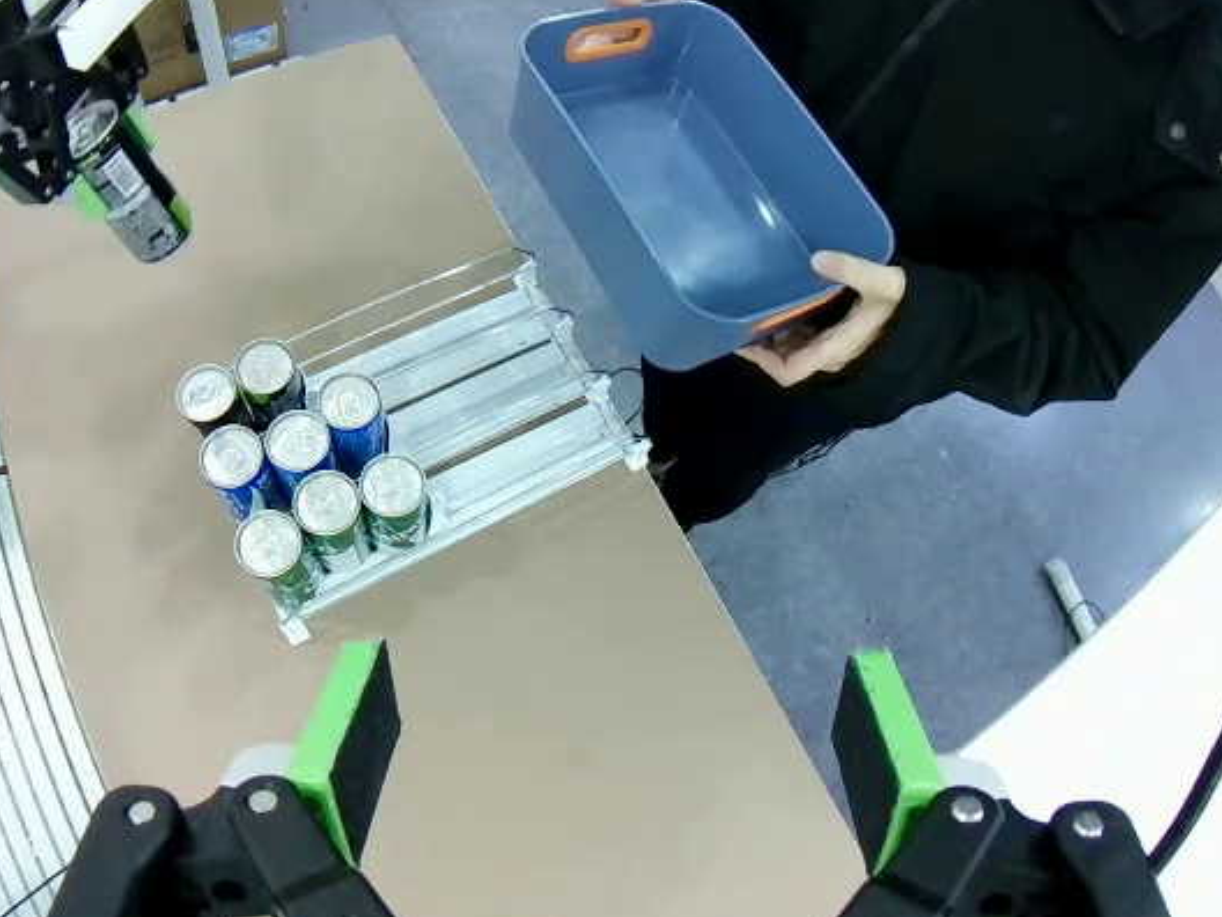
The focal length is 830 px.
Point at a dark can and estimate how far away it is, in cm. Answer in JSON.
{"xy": [396, 489], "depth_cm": 62.2}
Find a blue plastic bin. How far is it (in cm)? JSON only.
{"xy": [688, 172], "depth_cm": 68.2}
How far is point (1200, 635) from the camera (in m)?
0.878
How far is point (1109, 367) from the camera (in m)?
0.619
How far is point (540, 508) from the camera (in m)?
0.784
